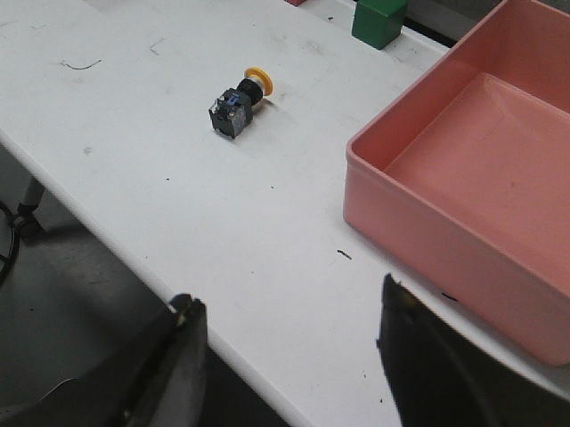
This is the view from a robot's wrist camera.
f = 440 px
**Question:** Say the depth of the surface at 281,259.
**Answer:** around 0.401 metres

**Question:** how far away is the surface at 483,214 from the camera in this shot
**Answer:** around 0.430 metres

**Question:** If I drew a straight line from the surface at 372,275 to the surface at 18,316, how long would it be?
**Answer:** around 1.021 metres

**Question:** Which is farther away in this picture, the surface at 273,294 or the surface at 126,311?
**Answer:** the surface at 126,311

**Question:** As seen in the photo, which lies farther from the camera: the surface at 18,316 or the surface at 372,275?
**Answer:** the surface at 18,316

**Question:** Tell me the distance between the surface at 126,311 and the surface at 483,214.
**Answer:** around 0.923 metres

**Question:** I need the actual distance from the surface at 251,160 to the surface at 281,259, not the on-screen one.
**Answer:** around 0.122 metres

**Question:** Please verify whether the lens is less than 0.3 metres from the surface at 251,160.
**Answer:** no

